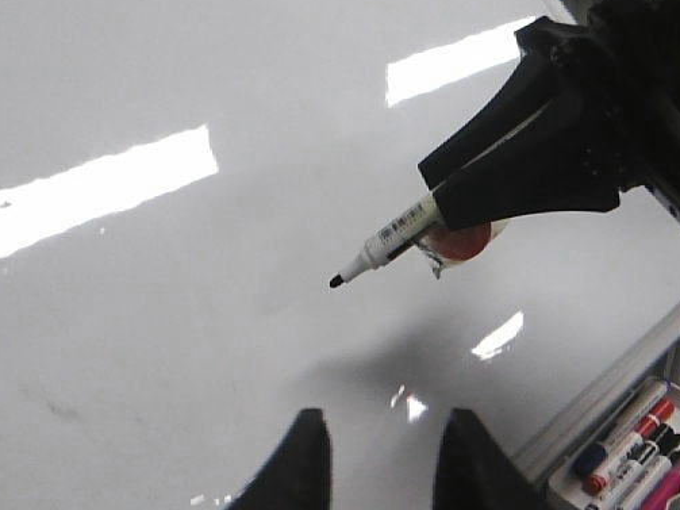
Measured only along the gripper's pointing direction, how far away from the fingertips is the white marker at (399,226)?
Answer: 6.9 in
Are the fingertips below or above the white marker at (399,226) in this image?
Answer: below
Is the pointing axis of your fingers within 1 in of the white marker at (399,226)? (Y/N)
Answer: Y
